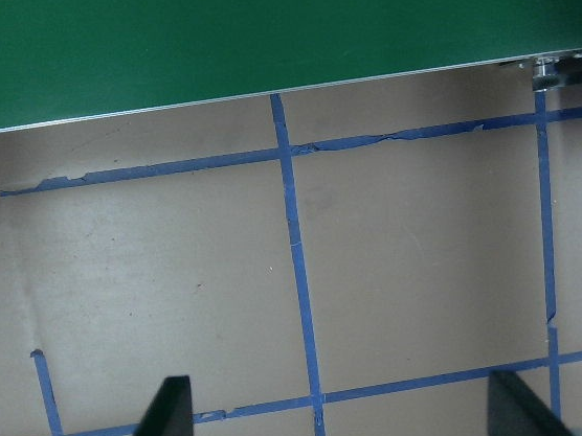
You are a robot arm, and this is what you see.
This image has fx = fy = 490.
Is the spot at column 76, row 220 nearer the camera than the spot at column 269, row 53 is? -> no
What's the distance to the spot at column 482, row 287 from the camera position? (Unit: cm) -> 46.3 centimeters
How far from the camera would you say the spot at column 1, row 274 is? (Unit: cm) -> 43.7 centimeters
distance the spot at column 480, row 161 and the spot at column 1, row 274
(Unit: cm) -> 44.3 centimeters
